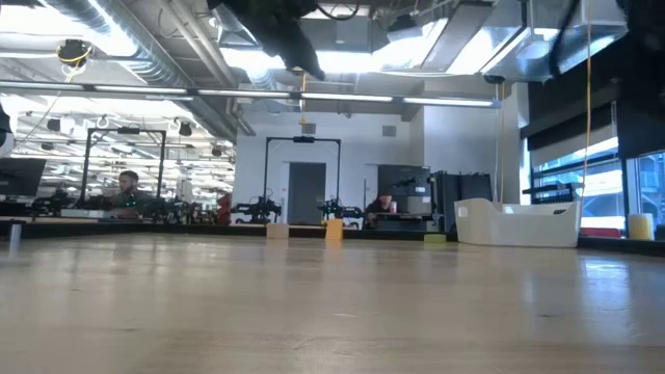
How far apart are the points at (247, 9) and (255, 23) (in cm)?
8.9
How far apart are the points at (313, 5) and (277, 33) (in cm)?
10.0
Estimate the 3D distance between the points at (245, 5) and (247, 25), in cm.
8.9
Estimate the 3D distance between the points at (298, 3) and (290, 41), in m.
0.063
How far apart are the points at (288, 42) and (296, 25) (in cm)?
2.7
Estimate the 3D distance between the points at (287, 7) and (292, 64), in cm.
11.0
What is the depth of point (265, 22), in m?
0.438
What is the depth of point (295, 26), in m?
0.483
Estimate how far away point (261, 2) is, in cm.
43.7
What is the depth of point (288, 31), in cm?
48.1
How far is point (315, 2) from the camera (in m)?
0.528
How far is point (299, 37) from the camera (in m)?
0.489
